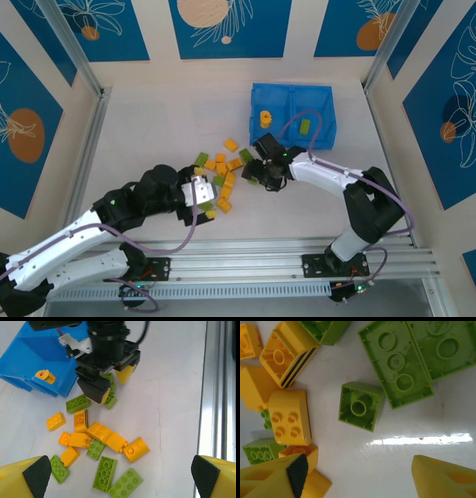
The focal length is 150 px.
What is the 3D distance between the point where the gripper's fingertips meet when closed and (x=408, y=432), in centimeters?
5.7

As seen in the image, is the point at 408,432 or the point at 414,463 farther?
the point at 408,432

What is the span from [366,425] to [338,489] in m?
0.12

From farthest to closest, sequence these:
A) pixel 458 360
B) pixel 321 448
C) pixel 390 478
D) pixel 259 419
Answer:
1. pixel 259 419
2. pixel 321 448
3. pixel 390 478
4. pixel 458 360

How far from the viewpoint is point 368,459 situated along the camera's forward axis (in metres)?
0.15

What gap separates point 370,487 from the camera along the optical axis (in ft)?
0.55

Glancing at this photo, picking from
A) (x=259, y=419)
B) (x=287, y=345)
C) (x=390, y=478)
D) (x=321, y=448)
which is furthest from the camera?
(x=259, y=419)

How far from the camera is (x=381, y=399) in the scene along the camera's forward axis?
0.357 ft

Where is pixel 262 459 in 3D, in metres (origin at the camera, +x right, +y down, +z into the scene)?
(-0.131, 0.070, 0.200)

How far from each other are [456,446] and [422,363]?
7.3cm

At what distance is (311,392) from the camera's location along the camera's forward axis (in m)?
0.15

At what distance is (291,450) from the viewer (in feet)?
0.54

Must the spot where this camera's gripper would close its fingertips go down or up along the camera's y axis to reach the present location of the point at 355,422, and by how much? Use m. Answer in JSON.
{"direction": "up", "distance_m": 0.023}

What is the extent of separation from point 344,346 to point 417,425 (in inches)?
3.63

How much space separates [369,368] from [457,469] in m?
0.09

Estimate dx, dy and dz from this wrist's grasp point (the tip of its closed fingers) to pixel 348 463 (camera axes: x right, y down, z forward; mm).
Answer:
(-11, 28, 73)

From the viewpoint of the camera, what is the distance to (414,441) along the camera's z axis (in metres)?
0.13

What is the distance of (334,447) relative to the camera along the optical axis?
168 mm

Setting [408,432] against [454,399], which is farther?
[408,432]

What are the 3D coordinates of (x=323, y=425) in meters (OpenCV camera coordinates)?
(-0.038, 0.018, 0.163)

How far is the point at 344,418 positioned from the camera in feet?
0.40

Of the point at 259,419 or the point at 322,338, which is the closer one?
the point at 322,338

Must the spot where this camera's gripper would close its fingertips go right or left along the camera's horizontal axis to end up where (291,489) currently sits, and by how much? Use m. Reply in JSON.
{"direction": "left", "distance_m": 0.035}

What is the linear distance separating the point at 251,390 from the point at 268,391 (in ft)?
0.05

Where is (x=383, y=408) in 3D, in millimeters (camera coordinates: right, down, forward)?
(24, -2, 129)

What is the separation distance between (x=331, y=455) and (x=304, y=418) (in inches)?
2.20

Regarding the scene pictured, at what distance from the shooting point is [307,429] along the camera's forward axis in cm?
15.9
